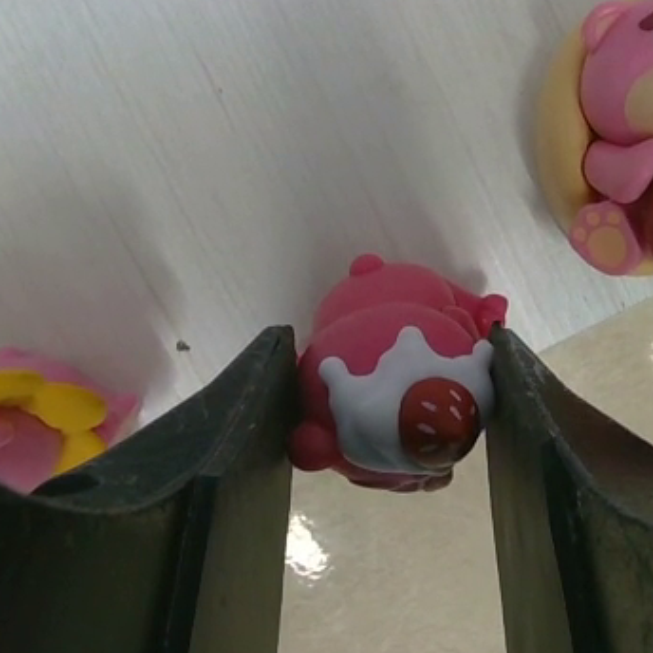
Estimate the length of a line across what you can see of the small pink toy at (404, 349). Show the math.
Physical span ≈ 4.3 cm
Edge pixels: (368, 487), (426, 269)
Span in pixels = √((426 − 368)² + (487 − 269)²) = 226 px
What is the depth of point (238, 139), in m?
0.168
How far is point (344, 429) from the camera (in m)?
0.119
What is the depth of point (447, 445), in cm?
11.7
